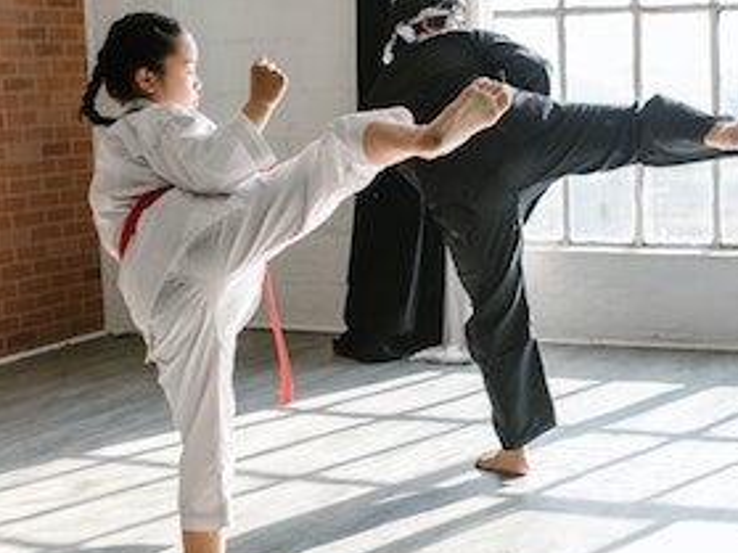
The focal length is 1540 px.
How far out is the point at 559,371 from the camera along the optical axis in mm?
5729

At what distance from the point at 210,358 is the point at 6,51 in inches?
144

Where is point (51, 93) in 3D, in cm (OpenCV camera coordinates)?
(-133, -77, 663)

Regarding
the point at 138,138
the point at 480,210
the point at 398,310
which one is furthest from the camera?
the point at 398,310

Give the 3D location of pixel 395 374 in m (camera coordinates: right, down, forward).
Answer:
(0.10, 0.37, 5.88)

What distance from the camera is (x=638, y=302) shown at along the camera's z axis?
6.09 m

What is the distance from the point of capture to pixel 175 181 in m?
3.05

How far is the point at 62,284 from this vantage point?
6.73 meters

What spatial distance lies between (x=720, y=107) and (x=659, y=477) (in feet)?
7.19

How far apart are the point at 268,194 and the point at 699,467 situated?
1909 millimetres

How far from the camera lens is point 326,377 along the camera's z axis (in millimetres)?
5864

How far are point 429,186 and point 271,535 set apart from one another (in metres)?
1.01

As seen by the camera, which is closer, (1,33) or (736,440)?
(736,440)

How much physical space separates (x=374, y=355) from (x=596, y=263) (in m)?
0.97

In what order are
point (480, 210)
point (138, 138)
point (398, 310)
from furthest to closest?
point (398, 310) > point (480, 210) > point (138, 138)

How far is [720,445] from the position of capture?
4563mm

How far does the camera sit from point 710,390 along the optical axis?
5287mm

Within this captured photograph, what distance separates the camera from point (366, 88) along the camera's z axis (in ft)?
20.8

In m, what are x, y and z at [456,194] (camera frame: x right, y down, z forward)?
(0.23, -0.22, 4.12)

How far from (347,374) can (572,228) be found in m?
1.16

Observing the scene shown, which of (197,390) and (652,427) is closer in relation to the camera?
(197,390)

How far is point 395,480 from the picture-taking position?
4.41m
